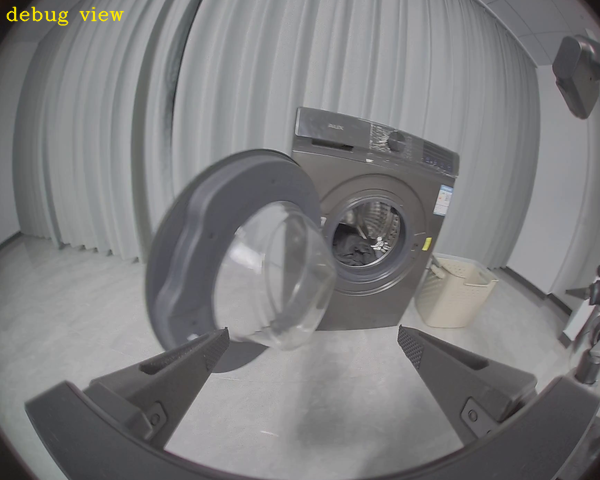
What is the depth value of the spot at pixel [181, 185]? 0.937 m
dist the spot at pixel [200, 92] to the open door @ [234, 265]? 1.111 m
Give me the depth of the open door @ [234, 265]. 0.235 m
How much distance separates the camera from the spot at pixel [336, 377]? 0.568 m
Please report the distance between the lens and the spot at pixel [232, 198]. 0.216 m
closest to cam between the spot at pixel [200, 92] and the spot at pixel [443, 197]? the spot at pixel [443, 197]
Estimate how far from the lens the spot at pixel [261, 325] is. 0.246 m
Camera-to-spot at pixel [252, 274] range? 0.241 m
